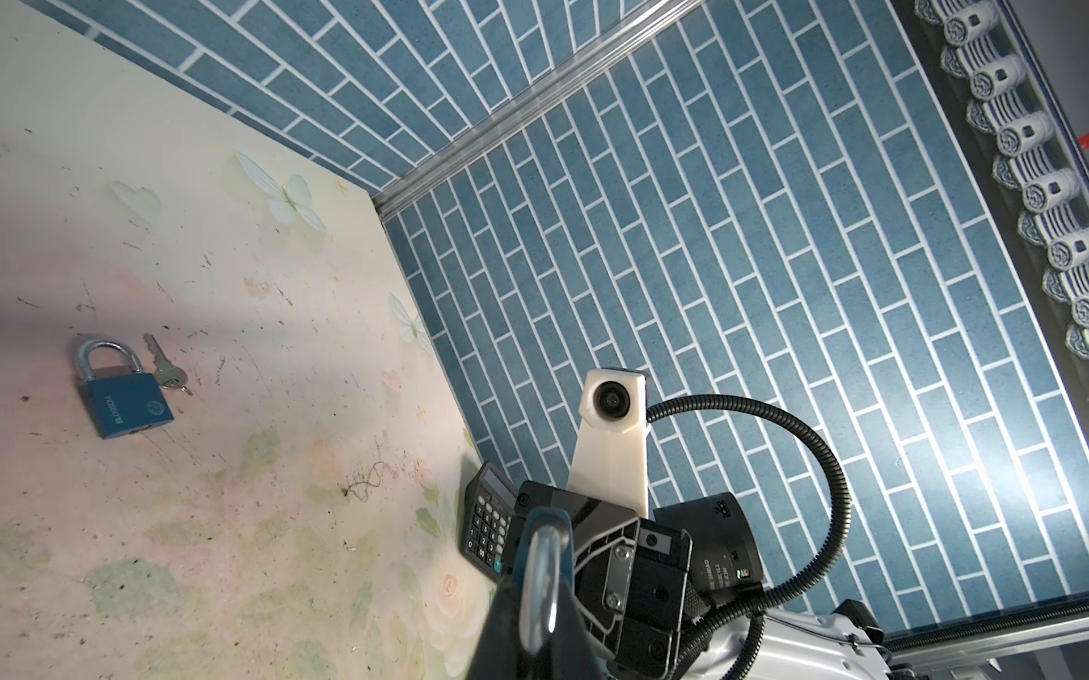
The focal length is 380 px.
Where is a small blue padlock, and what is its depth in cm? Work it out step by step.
Pixel: (126, 404)
Edges: (97, 338), (138, 431)
Size in pixels = √((138 − 97)² + (431 − 338)²) = 102 px
Real size ≈ 6.7 cm
Depth = focal length × real size / size in pixels = 380 × 6.7 / 102 = 25.0 cm
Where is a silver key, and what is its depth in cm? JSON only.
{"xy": [172, 378], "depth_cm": 29.0}
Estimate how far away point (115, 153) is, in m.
0.320
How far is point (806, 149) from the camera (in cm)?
58.1
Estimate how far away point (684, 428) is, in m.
0.666
